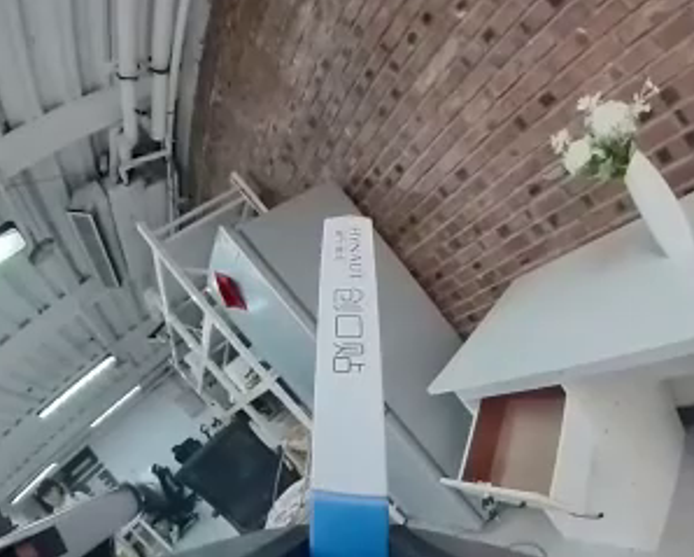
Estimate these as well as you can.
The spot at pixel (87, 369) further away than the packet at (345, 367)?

yes

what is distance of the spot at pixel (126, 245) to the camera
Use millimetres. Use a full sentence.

The estimated depth of the spot at pixel (126, 245) from the camera is 2727 mm.

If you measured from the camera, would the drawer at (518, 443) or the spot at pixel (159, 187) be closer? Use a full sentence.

Comparing the drawer at (518, 443) and the spot at pixel (159, 187), the smaller distance from the camera belongs to the drawer at (518, 443).

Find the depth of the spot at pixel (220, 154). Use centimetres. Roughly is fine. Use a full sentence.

The estimated depth of the spot at pixel (220, 154) from the camera is 213 cm.

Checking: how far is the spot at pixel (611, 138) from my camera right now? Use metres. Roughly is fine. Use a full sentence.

The camera is separated from the spot at pixel (611, 138) by 0.51 m.

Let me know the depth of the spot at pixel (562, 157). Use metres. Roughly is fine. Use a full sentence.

The distance from the camera to the spot at pixel (562, 157) is 0.61 m.

